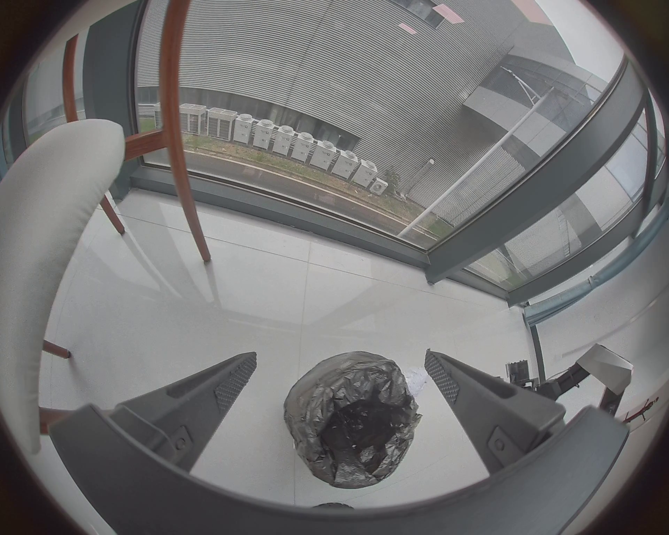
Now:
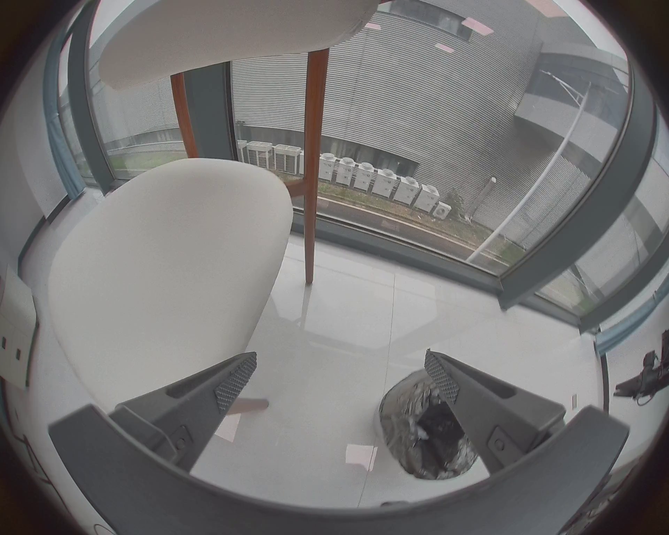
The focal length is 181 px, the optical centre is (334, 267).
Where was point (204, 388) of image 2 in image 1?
on the gripper
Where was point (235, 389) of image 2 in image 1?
on the gripper
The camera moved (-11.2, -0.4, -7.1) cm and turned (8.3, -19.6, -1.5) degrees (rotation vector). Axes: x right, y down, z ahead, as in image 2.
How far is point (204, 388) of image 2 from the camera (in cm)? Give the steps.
Same point in image 1: it moves with the camera, so can't triangulate
Depth by eye ≈ 5.1 cm
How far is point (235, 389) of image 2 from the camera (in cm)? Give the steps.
Same point in image 1: it moves with the camera, so can't triangulate
Depth by eye ≈ 7.2 cm
